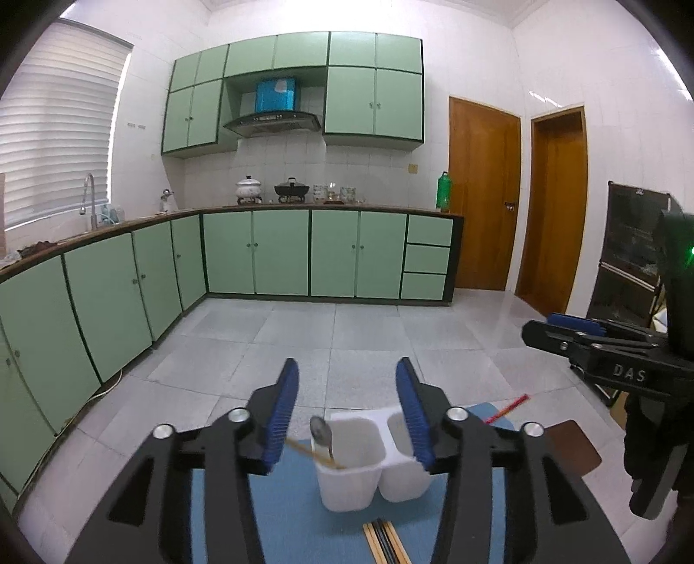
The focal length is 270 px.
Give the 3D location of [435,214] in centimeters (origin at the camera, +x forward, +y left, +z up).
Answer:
(186.3, -66.9, 60.7)

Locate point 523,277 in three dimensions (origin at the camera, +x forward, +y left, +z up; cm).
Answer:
(239.5, -189.7, 18.0)

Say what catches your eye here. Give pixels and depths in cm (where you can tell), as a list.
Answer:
- tan wooden chopstick (312, 454)
- metal spoon (322, 434): 24.2 cm
- white two-compartment plastic holder (369, 473): 20.8 cm

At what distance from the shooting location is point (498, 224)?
93.25 inches

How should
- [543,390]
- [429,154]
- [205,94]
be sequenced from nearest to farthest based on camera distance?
[543,390]
[205,94]
[429,154]

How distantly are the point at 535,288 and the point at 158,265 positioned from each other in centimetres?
331.2

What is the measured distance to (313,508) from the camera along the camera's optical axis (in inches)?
9.91

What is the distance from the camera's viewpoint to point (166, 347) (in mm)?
1351

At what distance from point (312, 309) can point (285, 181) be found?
4.054 ft

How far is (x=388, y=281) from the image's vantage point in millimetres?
2071

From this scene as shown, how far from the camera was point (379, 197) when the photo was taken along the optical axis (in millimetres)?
2323

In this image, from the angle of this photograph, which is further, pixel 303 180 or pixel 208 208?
pixel 303 180

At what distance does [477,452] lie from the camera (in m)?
0.061

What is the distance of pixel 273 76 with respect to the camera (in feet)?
5.314

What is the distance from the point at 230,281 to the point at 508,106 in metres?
3.283

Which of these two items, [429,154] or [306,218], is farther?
[429,154]

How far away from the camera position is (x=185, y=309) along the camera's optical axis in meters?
1.741

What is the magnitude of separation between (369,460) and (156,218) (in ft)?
5.799
